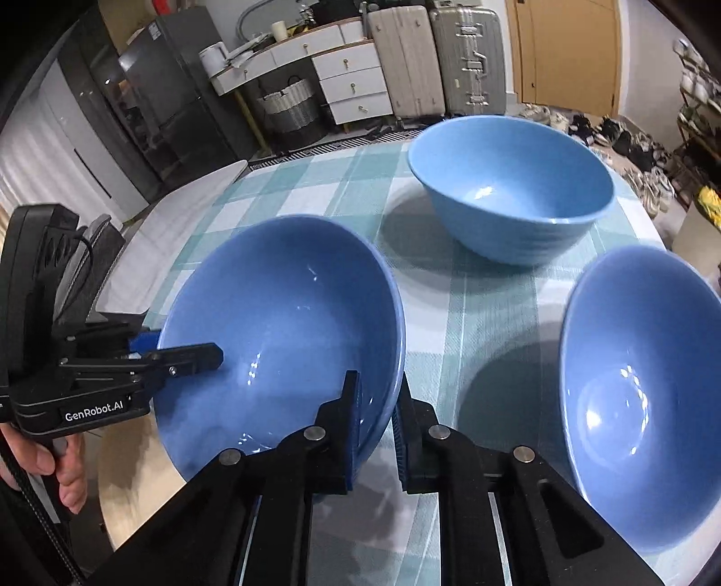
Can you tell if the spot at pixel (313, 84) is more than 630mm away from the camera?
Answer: Yes.
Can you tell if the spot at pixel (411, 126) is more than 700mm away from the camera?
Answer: Yes.
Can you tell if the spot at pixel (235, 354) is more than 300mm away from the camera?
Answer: No.
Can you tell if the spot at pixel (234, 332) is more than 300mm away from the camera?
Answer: No.
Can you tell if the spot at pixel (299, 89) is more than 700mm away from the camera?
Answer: Yes.
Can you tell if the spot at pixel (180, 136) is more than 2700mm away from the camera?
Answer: No.
